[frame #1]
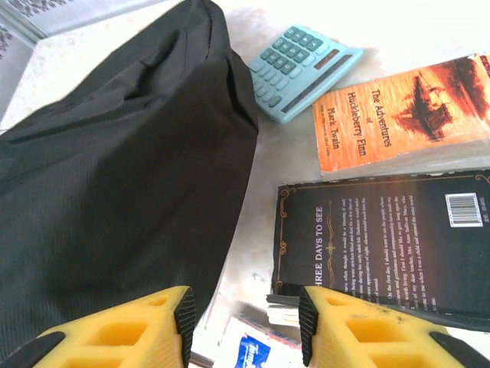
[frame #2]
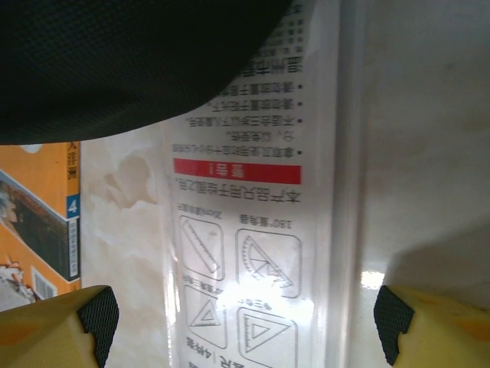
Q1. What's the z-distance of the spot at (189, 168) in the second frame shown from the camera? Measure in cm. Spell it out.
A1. thirteen centimetres

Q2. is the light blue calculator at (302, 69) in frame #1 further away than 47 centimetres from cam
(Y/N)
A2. N

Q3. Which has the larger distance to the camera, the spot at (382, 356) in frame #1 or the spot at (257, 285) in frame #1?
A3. the spot at (257, 285) in frame #1

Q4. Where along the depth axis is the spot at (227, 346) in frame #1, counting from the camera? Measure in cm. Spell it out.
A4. twenty-eight centimetres

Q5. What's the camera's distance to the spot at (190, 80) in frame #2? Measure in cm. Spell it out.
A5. ten centimetres

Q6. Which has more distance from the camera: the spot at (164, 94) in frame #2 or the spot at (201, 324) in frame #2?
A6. the spot at (201, 324) in frame #2

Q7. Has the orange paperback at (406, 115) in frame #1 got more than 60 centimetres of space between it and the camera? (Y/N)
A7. N

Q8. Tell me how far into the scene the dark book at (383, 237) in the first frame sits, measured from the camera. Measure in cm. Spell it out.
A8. twenty-eight centimetres

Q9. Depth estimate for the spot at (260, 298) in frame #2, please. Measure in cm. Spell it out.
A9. twelve centimetres

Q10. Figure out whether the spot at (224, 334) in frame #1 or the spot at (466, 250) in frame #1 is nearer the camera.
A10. the spot at (466, 250) in frame #1

